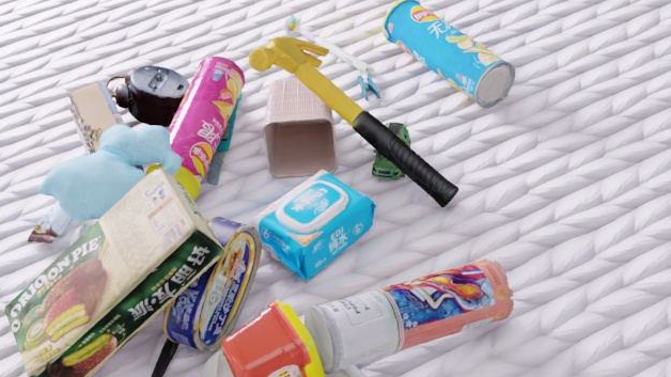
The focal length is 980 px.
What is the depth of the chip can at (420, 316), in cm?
101.9
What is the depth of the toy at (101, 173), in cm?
116.3
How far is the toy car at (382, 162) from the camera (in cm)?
126.2
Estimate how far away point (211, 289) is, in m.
1.046
